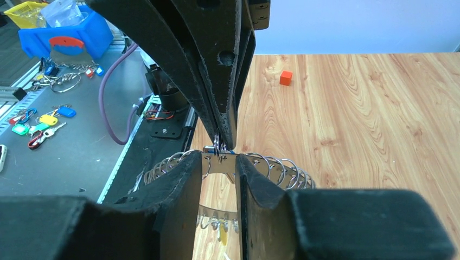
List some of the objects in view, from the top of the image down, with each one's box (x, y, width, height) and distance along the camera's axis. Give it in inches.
1. clear plastic bag: [41, 0, 44, 28], 27.8 in
2. orange cube: [279, 71, 13, 15], 23.1 in
3. key with plastic tag: [57, 107, 19, 11], 23.1 in
4. key with plastic tag: [40, 114, 18, 12], 22.5 in
5. key with plastic tag: [28, 123, 22, 11], 22.1 in
6. key with plastic tag: [11, 123, 18, 12], 22.1 in
7. red-handled scissors: [28, 131, 19, 19], 21.1 in

